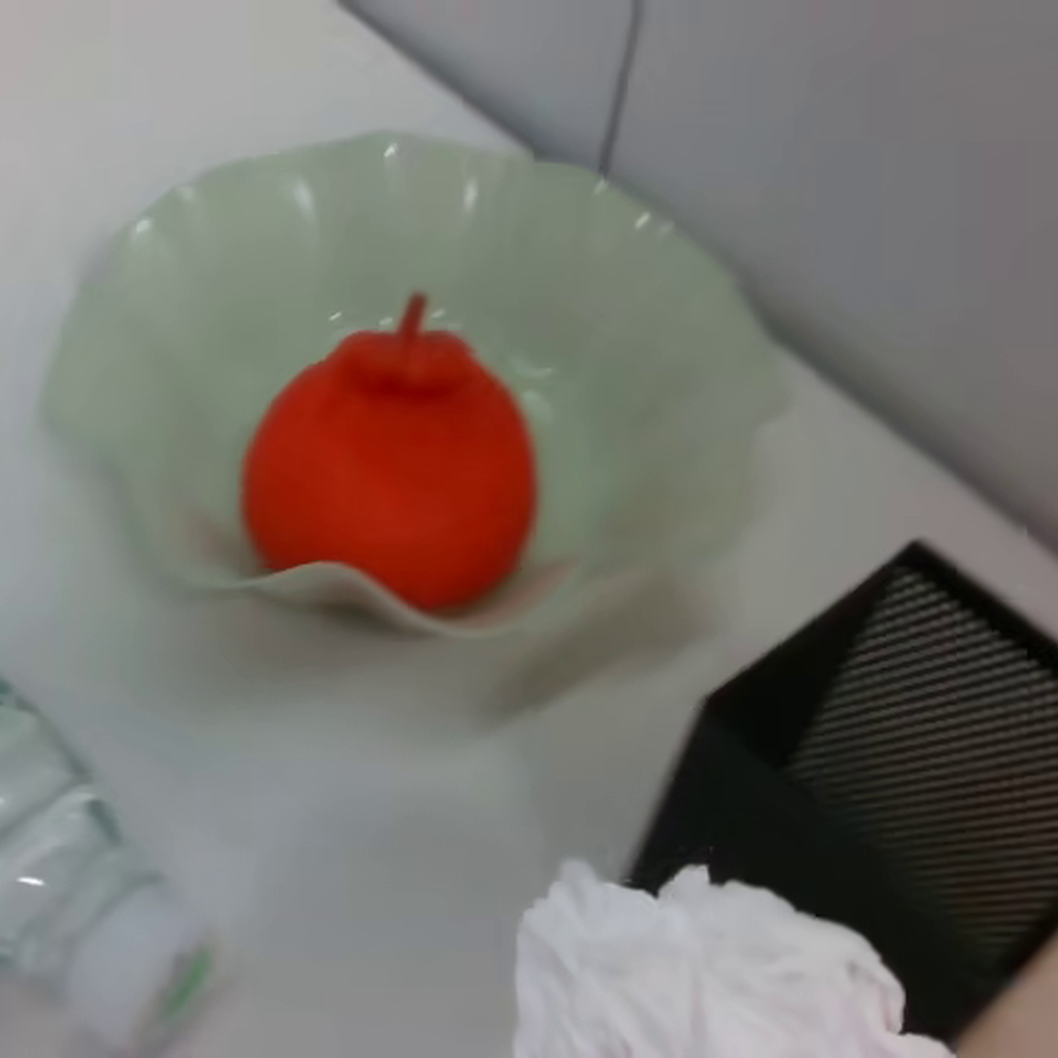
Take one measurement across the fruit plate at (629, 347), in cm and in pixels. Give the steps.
Physical span ≈ 21.1 cm
Opposite edges: (68, 316), (753, 446)
Span in the image = √((753 − 68)² + (446 − 316)²) = 697 px
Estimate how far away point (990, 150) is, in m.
0.422
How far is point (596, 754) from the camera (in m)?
0.378
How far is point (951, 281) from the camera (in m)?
0.450
